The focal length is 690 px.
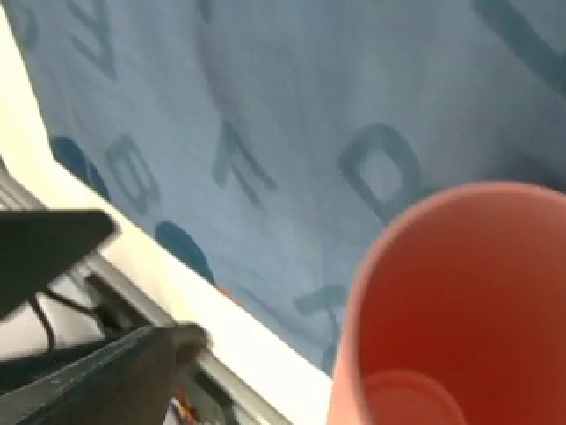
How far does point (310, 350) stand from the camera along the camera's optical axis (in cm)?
34.9

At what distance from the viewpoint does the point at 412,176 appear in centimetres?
21.7

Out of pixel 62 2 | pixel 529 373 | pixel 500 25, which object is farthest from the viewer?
pixel 62 2

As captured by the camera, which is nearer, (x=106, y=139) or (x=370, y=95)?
(x=370, y=95)

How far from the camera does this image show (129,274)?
55.3 centimetres

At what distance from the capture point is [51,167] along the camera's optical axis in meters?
0.56

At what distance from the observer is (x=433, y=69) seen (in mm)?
187

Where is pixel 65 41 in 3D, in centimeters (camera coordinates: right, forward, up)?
(-11.5, 39.7, 9.2)

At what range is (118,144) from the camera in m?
0.42

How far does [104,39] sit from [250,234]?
0.391 ft

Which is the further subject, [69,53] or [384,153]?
[69,53]

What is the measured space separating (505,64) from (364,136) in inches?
2.63

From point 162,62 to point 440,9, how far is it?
0.17 m

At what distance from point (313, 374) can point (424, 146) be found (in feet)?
0.65

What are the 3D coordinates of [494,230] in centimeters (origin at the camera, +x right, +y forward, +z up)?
(5.3, 16.8, -0.5)

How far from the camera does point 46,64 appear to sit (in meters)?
0.44

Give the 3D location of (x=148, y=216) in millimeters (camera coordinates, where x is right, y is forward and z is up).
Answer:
(-80, 437, -3)

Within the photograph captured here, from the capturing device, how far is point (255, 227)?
32.8cm

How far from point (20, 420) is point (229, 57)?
19.2 centimetres

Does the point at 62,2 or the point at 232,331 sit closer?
the point at 62,2

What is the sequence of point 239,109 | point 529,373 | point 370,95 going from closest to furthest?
point 529,373 → point 370,95 → point 239,109

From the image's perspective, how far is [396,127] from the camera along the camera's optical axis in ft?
0.69

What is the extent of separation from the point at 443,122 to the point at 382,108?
0.080ft
